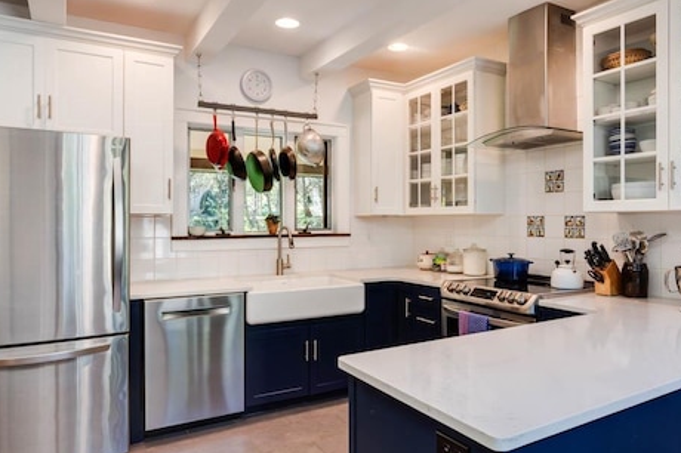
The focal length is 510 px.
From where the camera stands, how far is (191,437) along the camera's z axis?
3.03 meters

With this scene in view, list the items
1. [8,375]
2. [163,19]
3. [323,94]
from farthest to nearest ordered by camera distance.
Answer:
[323,94], [163,19], [8,375]

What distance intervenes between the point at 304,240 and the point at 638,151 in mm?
2463

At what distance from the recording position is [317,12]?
10.8ft

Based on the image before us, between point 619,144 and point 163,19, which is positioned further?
point 163,19

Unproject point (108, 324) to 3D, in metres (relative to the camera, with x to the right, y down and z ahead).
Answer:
(-1.21, 0.52, 2.70)

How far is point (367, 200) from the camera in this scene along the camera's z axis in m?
4.21

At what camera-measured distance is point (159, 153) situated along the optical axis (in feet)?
10.7

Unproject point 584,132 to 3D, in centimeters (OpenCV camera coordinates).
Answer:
(132, -51, 274)

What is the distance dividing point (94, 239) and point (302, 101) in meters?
2.10

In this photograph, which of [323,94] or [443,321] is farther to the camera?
[323,94]

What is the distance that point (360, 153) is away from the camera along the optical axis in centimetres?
429

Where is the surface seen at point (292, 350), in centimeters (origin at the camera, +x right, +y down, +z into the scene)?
(-32, 82, 338)

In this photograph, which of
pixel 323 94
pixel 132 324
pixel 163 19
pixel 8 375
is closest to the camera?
pixel 8 375

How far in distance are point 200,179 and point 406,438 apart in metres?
2.95

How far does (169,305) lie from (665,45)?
2.90m

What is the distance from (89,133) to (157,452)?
182 cm

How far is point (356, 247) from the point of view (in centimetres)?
438

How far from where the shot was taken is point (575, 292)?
2854 millimetres

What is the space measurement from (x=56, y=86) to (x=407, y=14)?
203 cm

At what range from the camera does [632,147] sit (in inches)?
100

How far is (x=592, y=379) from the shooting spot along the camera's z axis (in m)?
1.30
